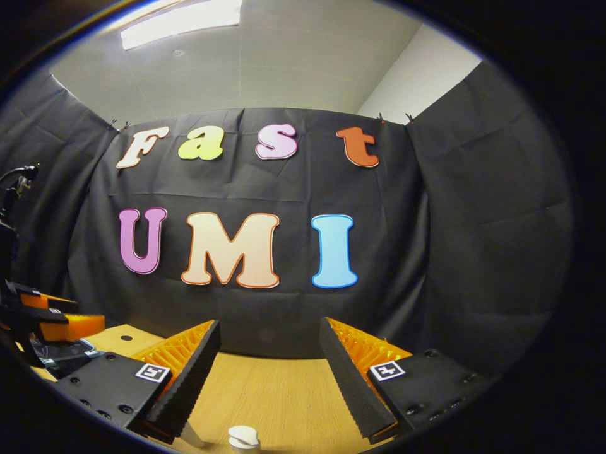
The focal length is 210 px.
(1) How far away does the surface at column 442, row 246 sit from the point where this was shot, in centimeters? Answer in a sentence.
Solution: The surface at column 442, row 246 sits about 76.4 centimetres away.
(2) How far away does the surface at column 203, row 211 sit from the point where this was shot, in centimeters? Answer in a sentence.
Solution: The surface at column 203, row 211 sits about 72.5 centimetres away.
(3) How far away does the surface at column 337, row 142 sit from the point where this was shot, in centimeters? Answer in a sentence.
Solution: The surface at column 337, row 142 sits about 93.0 centimetres away.
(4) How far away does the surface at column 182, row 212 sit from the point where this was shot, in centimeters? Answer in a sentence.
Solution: The surface at column 182, row 212 sits about 70.5 centimetres away.
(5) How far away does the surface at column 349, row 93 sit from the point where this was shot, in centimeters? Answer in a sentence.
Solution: The surface at column 349, row 93 sits about 191.4 centimetres away.
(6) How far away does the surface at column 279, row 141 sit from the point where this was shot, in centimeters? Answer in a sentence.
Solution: The surface at column 279, row 141 sits about 89.1 centimetres away.
